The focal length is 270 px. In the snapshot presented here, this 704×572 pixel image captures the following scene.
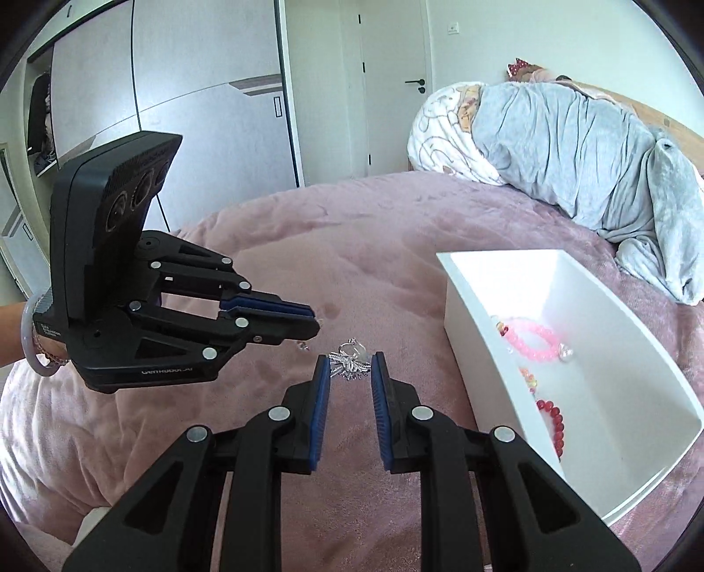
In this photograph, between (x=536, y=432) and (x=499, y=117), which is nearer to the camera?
(x=536, y=432)

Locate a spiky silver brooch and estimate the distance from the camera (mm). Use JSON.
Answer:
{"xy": [350, 366], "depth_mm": 123}

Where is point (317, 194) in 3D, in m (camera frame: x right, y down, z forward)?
(-0.080, -0.234, 0.612)

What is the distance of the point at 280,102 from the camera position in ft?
4.416

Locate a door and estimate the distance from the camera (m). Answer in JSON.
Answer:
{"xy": [396, 88], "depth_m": 1.670}

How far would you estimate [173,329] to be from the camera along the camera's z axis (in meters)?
0.115

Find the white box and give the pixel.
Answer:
[458, 308]

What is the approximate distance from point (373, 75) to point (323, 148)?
2.791 feet

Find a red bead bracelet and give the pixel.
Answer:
[555, 427]

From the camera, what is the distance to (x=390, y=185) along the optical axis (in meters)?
0.676

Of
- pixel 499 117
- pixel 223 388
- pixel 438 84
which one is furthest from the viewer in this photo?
pixel 438 84

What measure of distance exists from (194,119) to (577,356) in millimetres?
1854

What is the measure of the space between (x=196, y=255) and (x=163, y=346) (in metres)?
0.087

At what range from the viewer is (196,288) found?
15.7 centimetres

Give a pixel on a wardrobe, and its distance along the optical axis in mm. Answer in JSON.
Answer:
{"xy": [198, 110], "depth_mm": 1126}

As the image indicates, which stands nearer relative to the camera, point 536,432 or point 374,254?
point 536,432

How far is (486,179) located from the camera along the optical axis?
0.751 metres

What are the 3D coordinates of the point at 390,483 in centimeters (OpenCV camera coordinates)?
(3.1, 15.0, 17.3)

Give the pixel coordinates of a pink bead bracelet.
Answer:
(530, 339)

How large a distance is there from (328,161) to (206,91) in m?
1.389

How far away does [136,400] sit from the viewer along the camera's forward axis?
8.90 inches

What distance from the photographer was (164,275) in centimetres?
14.0

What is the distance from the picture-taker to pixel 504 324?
0.310 metres
